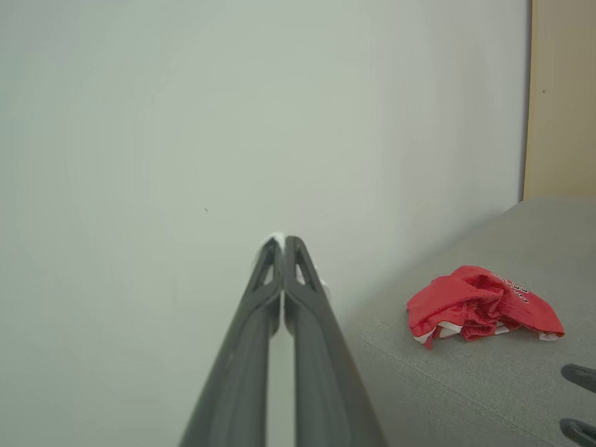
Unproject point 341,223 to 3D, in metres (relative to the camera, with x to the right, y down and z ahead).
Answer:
(0.105, -0.001, 0.735)

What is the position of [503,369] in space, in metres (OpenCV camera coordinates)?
(0.297, 0.211, 0.432)

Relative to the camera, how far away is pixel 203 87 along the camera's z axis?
0.488m

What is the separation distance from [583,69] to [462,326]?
1114 mm

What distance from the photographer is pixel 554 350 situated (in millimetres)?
448

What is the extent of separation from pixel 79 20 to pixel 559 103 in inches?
54.89

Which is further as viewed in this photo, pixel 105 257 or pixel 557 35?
pixel 557 35

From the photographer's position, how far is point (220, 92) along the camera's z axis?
1.661 ft

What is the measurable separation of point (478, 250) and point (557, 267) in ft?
0.552

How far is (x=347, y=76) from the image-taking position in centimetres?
67.8

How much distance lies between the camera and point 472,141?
110.4 cm

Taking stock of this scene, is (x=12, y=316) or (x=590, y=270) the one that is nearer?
(x=12, y=316)

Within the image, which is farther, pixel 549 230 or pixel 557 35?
pixel 557 35

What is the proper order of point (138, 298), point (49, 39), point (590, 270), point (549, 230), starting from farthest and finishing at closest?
point (549, 230) > point (590, 270) > point (138, 298) > point (49, 39)

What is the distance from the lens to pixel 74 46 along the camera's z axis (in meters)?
0.372

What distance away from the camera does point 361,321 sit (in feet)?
1.959

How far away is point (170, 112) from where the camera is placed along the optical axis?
46.1cm

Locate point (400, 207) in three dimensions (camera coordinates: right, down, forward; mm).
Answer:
(294, -45, 880)

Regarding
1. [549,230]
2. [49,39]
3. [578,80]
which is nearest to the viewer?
[49,39]

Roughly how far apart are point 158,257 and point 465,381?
0.501 m

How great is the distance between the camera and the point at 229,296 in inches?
22.21

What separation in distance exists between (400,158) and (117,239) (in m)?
0.717

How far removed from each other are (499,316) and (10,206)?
695mm
